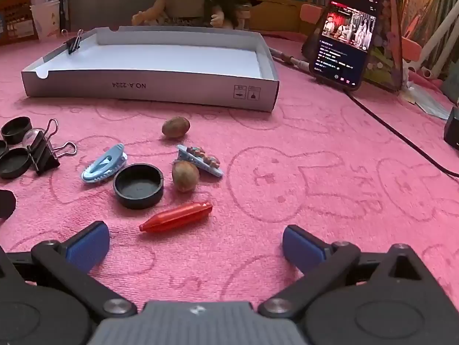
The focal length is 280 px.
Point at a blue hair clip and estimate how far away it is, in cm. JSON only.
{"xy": [104, 162], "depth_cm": 19.2}
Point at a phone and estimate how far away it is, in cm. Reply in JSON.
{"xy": [345, 37], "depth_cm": 32.0}
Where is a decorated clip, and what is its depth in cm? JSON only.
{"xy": [202, 159], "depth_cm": 19.5}
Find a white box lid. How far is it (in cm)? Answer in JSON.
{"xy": [143, 90], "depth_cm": 27.3}
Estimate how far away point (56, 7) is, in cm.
50.7
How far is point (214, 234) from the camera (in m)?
0.159
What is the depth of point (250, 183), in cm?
19.4
